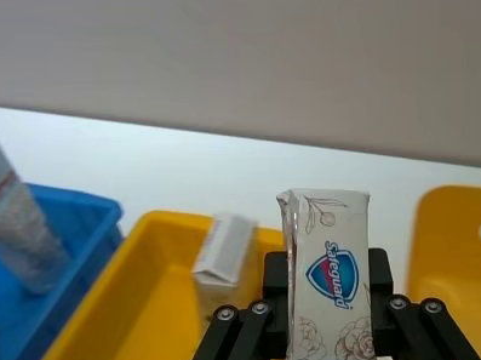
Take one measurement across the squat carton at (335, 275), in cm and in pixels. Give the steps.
Physical size ≈ 2.6 cm
Edges: (287, 278), (368, 274)
Apparent size = √((368 − 287)² + (278 − 274)²) = 81 px
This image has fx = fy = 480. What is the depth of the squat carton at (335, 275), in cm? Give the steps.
Distance from the camera = focal length × physical size ÷ apparent size = 480 × 2.6 ÷ 81 = 15.4 cm
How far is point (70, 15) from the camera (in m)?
0.535
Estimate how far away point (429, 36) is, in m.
0.465
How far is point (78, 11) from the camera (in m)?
0.528
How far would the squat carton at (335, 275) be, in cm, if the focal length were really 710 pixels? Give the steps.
Distance from the camera = focal length × physical size ÷ apparent size = 710 × 2.6 ÷ 81 = 22.8 cm
